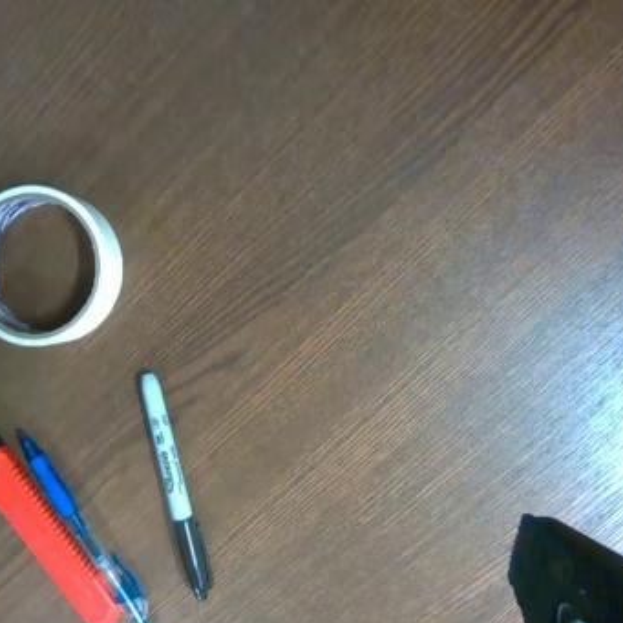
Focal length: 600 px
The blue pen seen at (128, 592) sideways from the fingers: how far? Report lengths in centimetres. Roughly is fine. It's 7 cm left.
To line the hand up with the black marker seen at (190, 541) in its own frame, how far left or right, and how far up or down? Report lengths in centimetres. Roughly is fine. It's 3 cm left and 19 cm down in the gripper's frame.
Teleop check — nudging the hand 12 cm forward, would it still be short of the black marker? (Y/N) Y
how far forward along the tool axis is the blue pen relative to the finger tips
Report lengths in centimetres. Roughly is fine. 19 cm more.
